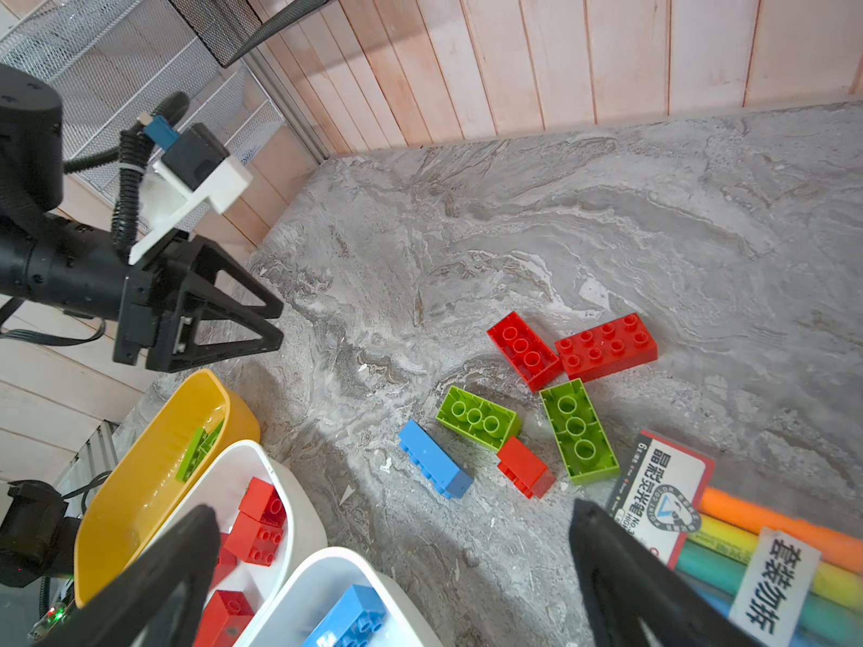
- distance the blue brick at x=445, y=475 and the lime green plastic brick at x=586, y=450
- I get 10.3 centimeters.
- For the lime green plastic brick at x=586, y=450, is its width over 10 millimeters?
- yes
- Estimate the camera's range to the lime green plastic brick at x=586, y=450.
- It's roughly 25.8 centimeters from the lens.
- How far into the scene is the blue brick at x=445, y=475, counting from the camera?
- Maybe 28.2 centimeters.
